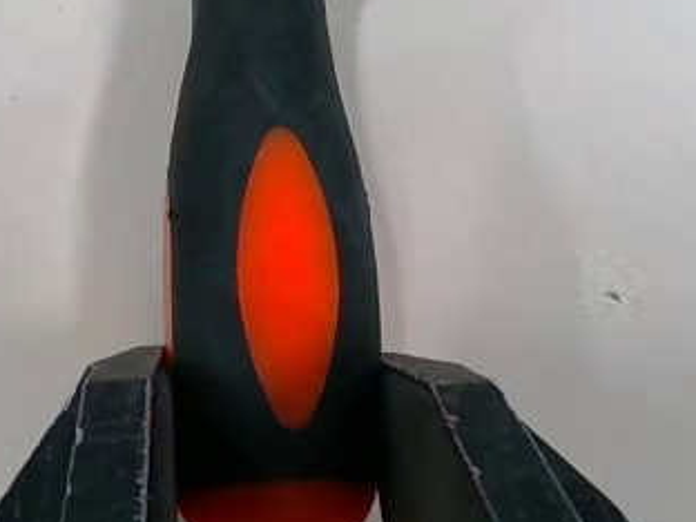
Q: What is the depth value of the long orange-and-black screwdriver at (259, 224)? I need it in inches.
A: Approximately 4.0 inches.
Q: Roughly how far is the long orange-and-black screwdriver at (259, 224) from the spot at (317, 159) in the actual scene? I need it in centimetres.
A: Approximately 1.1 centimetres.
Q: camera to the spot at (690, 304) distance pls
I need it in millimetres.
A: Approximately 136 millimetres.
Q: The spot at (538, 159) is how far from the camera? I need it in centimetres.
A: Approximately 14.1 centimetres.
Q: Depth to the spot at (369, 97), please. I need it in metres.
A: Approximately 0.139 metres.
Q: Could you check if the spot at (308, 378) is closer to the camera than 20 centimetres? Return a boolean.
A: True
